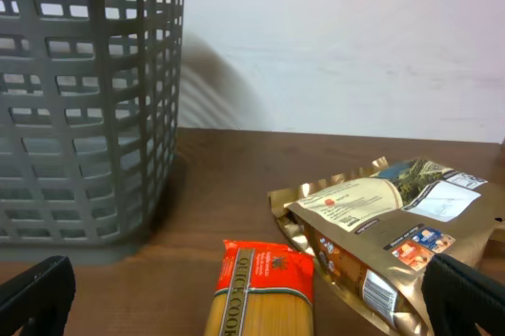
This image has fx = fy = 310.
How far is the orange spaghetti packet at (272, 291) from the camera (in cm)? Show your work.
Real span ≈ 8.2 cm
Opposite edges: (215, 291), (312, 291)
Span in pixels = 312 - 215 = 97 px
Distance from the camera = focal length * real span / span in pixels = 310 * 8.2 / 97 = 26.2 cm
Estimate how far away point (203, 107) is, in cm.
61.1
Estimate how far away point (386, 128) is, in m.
0.635
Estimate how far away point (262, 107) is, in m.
0.611
